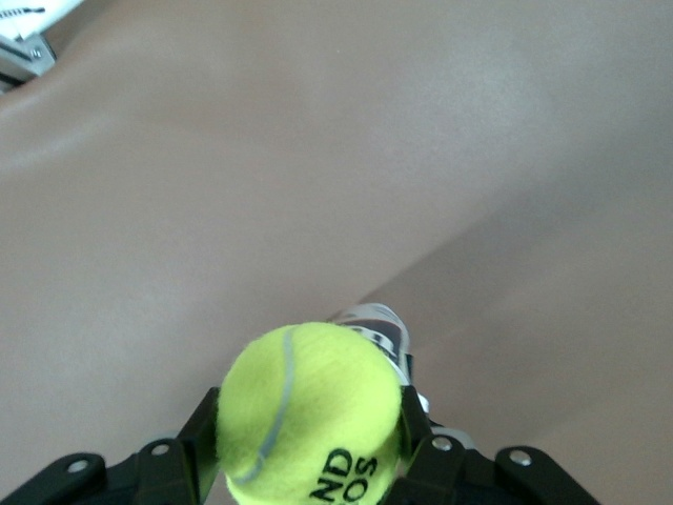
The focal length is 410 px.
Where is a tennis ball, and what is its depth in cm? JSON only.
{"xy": [311, 395], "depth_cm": 11.9}
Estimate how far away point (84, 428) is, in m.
0.46
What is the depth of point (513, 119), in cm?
40.1
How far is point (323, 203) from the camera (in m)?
0.42
